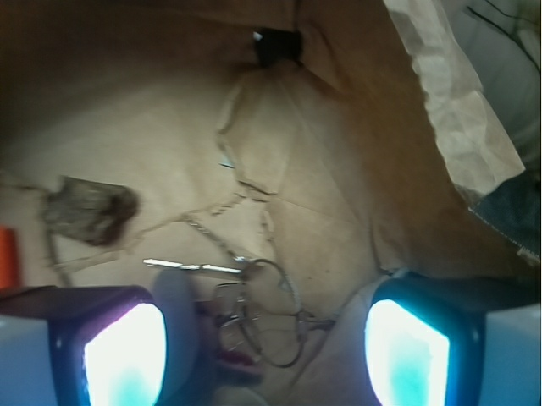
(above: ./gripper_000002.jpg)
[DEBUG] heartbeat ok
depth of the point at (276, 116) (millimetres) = 170
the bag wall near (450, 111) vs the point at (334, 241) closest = bag wall near (450, 111)
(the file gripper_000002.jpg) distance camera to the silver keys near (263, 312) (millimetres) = 152
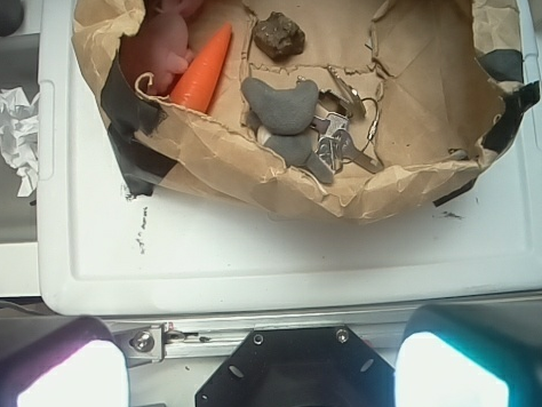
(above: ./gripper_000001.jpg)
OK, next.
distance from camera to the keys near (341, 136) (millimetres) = 297
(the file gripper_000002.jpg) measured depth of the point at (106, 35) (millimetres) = 130
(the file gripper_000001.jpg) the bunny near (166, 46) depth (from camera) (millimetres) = 273
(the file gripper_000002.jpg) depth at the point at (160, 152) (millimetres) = 154
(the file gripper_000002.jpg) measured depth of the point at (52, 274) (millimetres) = 129
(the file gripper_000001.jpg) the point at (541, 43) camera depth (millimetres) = 314
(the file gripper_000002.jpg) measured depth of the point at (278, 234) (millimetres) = 163
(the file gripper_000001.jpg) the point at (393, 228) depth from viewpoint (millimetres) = 293
